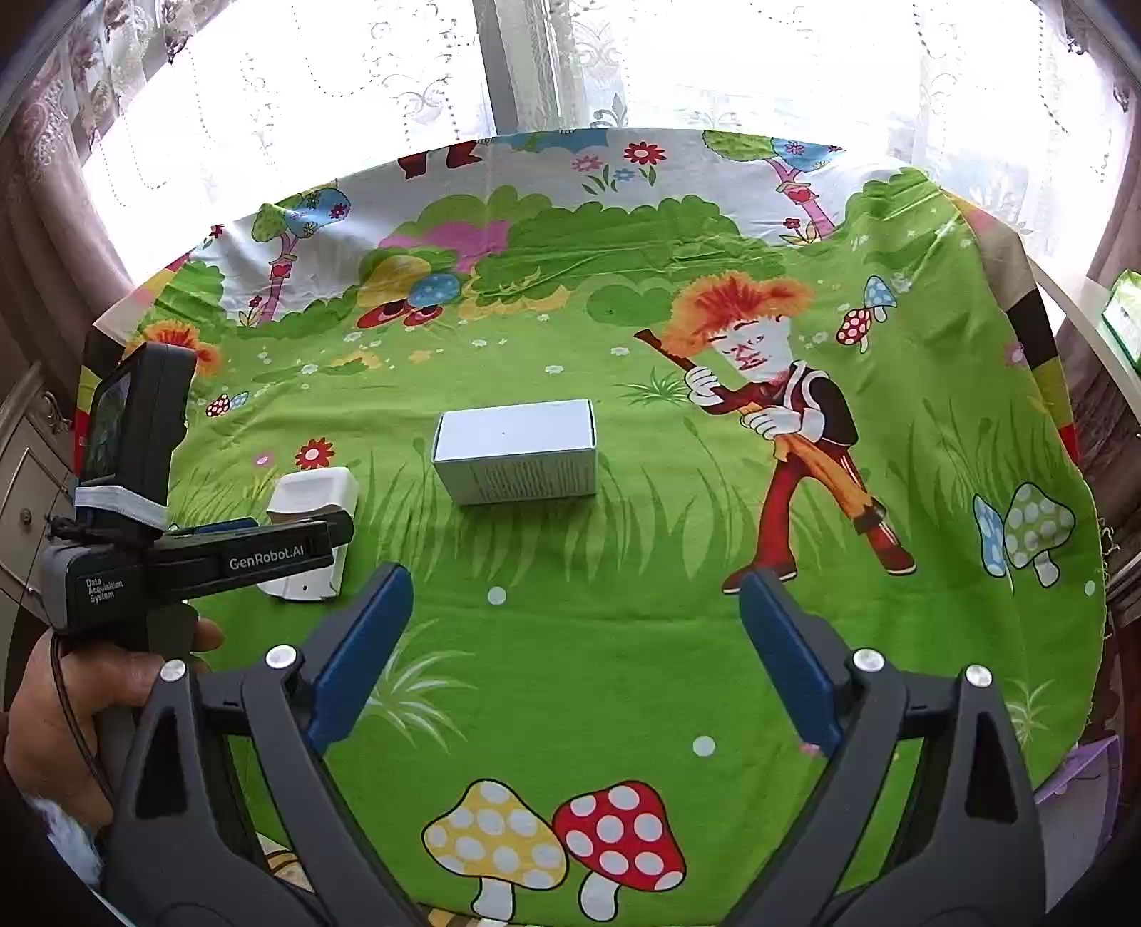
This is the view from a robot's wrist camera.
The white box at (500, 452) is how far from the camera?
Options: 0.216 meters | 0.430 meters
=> 0.216 meters
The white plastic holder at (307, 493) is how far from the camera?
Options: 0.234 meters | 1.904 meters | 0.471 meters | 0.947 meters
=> 0.234 meters
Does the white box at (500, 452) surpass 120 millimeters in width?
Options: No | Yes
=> No
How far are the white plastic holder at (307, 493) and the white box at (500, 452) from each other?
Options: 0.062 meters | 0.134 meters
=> 0.134 meters
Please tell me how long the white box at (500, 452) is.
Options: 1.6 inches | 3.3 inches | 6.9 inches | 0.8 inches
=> 3.3 inches
